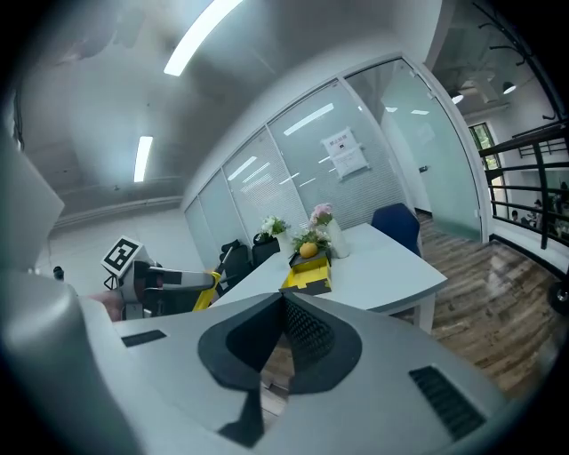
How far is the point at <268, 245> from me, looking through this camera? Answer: about 173 cm
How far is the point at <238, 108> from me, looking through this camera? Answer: about 174 cm
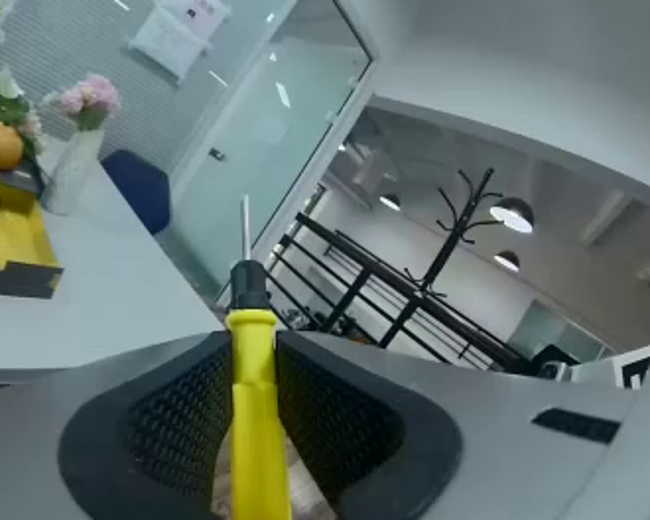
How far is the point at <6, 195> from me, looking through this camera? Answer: about 31 cm
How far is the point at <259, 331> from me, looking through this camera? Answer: about 12 cm
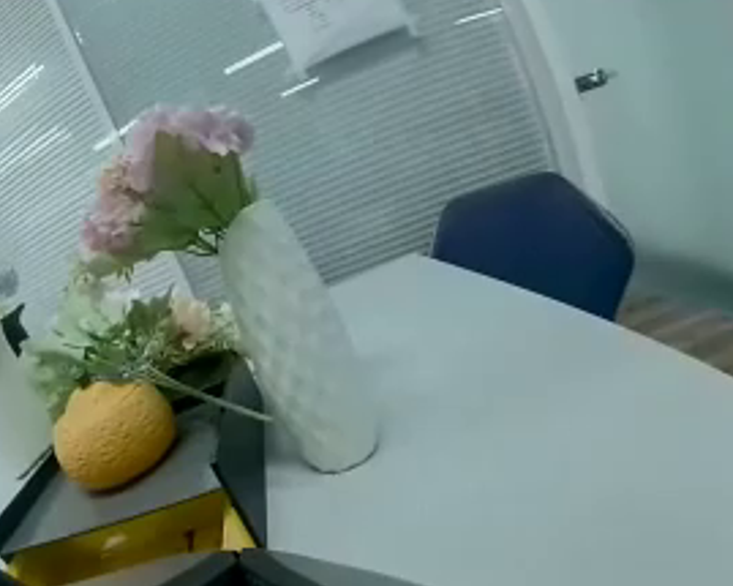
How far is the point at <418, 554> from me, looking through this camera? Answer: about 21 cm
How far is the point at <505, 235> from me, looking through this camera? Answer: about 91 cm
